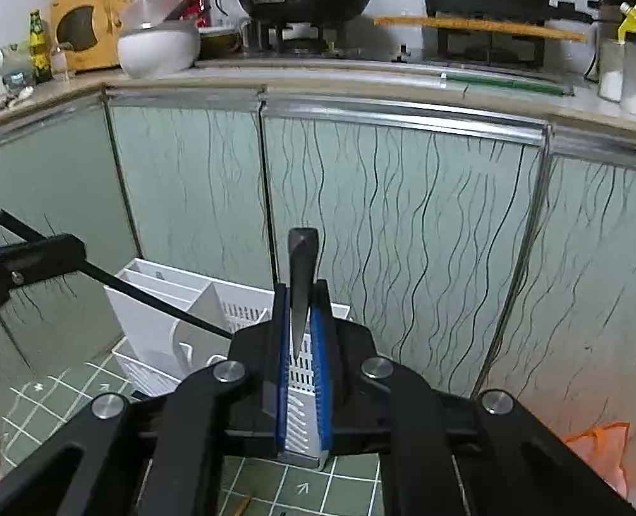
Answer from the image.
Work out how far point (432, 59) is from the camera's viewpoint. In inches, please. 24.3 inches
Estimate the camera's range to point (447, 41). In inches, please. 27.3 inches
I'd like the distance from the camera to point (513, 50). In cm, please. 63.7 centimetres
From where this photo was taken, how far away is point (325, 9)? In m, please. 0.702 metres
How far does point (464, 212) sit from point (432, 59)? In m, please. 0.298 metres
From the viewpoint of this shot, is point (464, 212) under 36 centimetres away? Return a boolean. false
